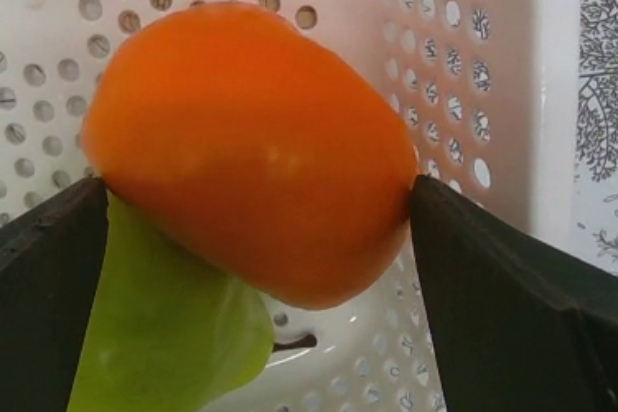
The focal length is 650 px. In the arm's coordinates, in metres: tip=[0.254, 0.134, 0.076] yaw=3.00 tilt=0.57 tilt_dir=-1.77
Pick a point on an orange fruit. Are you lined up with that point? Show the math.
Orange fruit: pixel (228, 124)
Spot straight below the gripper: (258, 194)
Offset right in the picture ≈ -0.007 m
Offset up in the picture ≈ 0.021 m
Picture right, in the arm's axes = (cos(yaw), sin(yaw)) = (cos(3.00), sin(3.00)) = (-0.990, 0.141)
Picture up, in the arm's axes = (-sin(yaw), cos(yaw)) = (-0.141, -0.990)
Move = offset right * picture right + offset up * picture up = -0.007 * (-0.990, 0.141) + 0.021 * (-0.141, -0.990) = (0.004, -0.022) m
Target = tip + move = (0.254, 0.134) + (0.004, -0.022) = (0.258, 0.112) m
Length of the move = sqrt(0.004^2 + (-0.022)^2) = 0.022 m
Lined up (within 0.02 m)? 0.022 >= 0.02, so no
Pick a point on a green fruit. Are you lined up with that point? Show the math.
Green fruit: pixel (182, 333)
Spot straight below the gripper: (258, 194)
Offset right in the picture ≈ -0.019 m
Offset up in the picture ≈ -0.038 m
Picture right, in the arm's axes = (cos(yaw), sin(yaw)) = (cos(3.00), sin(3.00)) = (-0.990, 0.141)
Picture up, in the arm's axes = (-sin(yaw), cos(yaw)) = (-0.141, -0.990)
Move = offset right * picture right + offset up * picture up = -0.019 * (-0.990, 0.141) + (-0.038) * (-0.141, -0.990) = (0.024, 0.035) m
Target = tip + move = (0.254, 0.134) + (0.024, 0.035) = (0.278, 0.169) m
Length of the move = sqrt(0.024^2 + 0.035^2) = 0.042 m
Lined up (within 0.02 m)? 0.042 >= 0.02, so no
